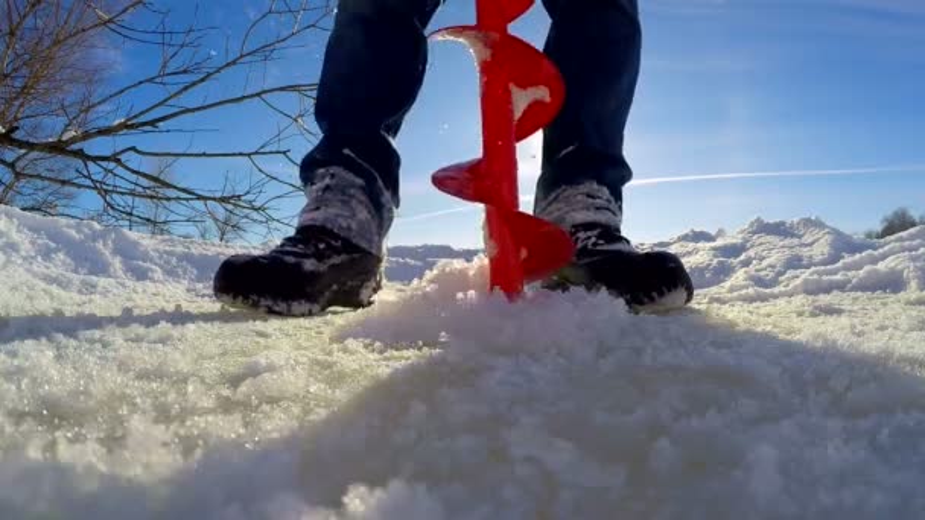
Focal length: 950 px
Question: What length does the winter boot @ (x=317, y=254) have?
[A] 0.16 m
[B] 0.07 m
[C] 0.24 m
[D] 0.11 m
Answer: [C]

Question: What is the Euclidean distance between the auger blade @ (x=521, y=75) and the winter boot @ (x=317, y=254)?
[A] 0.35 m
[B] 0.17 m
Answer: [A]

